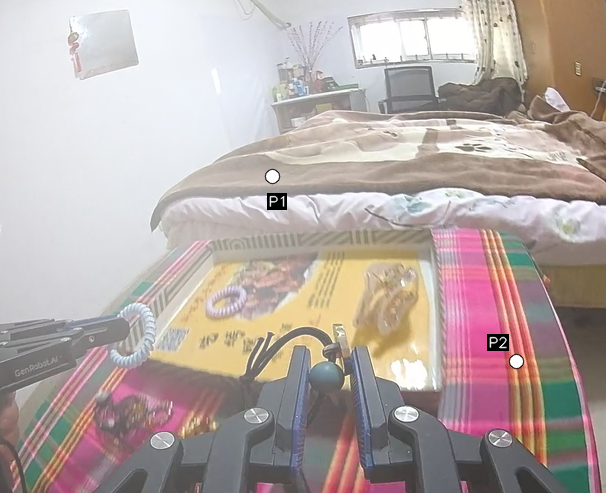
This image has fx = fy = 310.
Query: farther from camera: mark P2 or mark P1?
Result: Mark P1.
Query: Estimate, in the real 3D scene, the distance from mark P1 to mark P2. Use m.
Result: About 0.856 m.
